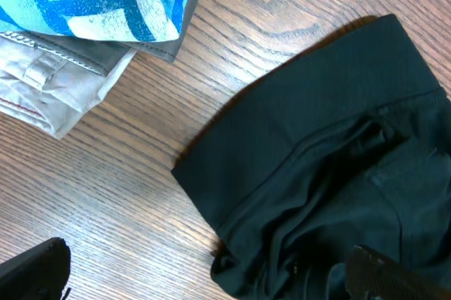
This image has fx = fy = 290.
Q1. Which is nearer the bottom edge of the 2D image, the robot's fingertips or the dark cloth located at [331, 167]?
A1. the robot's fingertips

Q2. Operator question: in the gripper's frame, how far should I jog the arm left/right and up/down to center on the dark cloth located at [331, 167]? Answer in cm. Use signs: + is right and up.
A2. 9, -3

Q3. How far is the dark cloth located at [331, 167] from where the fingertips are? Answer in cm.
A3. 15

